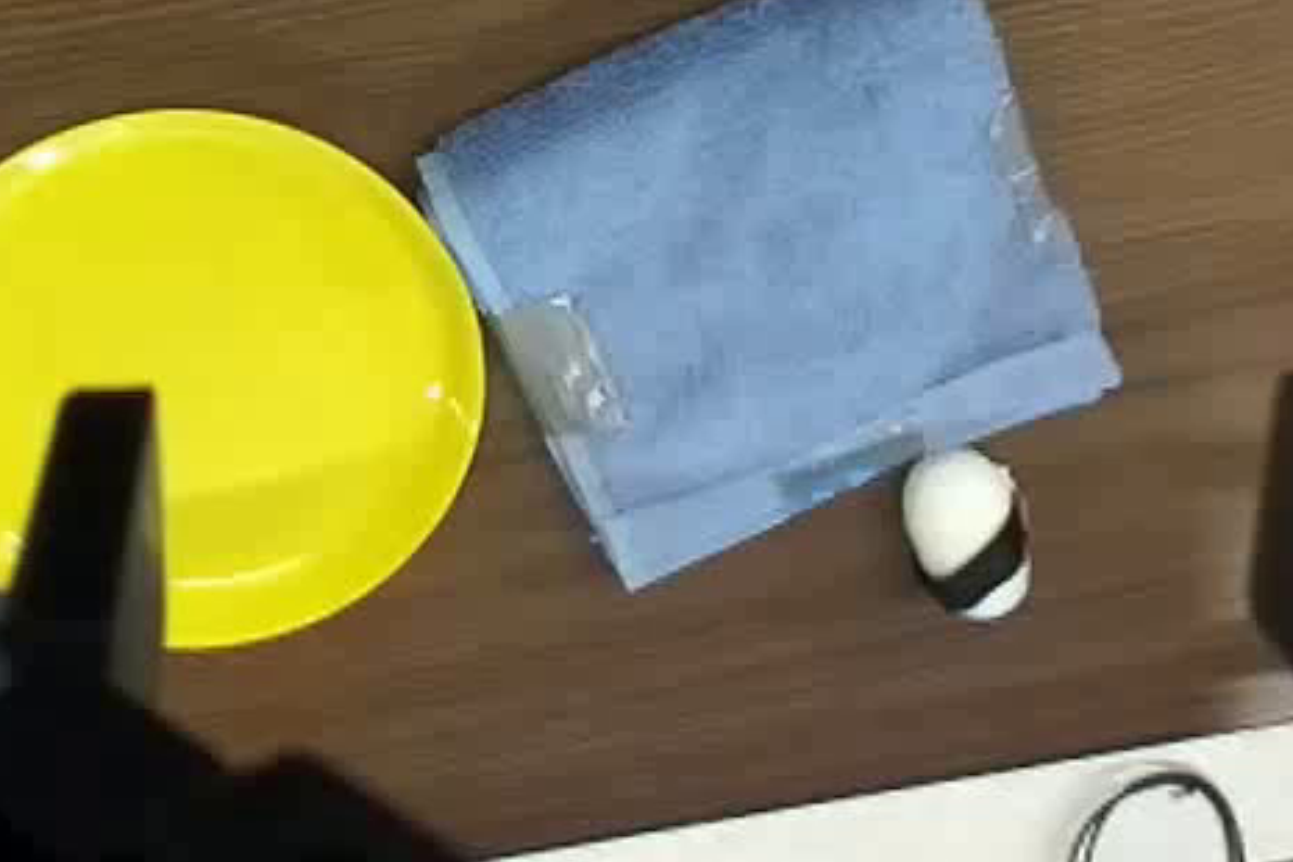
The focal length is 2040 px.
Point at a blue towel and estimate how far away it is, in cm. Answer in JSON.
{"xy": [757, 237], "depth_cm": 61.7}
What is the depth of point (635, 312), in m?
0.622
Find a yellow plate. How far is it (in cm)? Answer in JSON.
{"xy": [187, 257], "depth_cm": 62.6}
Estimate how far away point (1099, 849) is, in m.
1.576
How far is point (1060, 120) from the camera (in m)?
0.626
